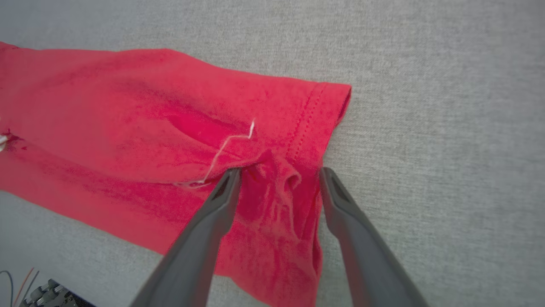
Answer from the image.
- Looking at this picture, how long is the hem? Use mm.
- 45 mm
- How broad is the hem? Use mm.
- 17 mm
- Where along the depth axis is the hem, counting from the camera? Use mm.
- 106 mm
